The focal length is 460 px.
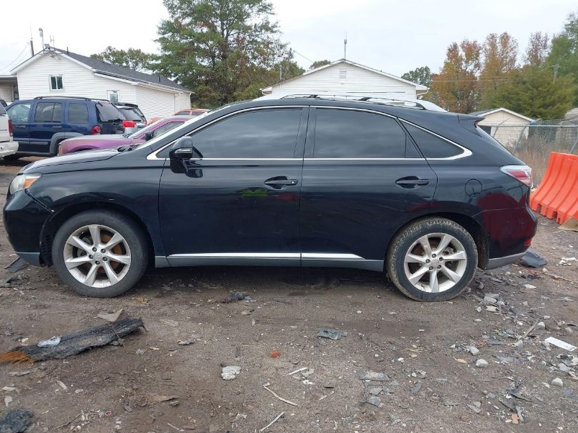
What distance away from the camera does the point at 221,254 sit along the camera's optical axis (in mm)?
4170

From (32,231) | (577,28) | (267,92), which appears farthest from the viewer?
(577,28)

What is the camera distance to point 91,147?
8930mm

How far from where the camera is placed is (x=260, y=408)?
109 inches

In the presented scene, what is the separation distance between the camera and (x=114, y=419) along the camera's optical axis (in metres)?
2.63

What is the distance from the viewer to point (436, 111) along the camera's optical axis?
14.5 feet

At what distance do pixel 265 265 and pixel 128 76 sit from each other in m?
31.3

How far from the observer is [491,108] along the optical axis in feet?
145

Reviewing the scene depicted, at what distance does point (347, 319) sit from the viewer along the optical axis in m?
3.92

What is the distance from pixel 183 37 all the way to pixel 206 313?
41662 mm

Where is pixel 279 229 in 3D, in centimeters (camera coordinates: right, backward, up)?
(-8, -412, -12)

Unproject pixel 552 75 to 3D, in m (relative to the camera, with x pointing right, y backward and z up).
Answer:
(24.69, -43.34, 13.19)

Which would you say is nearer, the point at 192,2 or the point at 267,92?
the point at 267,92

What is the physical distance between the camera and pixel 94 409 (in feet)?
8.91

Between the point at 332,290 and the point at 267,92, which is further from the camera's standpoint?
the point at 267,92

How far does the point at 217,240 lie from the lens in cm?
415

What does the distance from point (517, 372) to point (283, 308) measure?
6.23 feet

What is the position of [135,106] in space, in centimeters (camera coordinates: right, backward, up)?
(-530, -1600, 379)

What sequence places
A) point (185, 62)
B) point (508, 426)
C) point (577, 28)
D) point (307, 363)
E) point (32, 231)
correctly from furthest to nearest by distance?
point (577, 28)
point (185, 62)
point (32, 231)
point (307, 363)
point (508, 426)

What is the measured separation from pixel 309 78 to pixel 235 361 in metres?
29.3

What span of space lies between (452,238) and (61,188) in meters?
3.52

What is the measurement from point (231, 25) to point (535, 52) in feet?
141
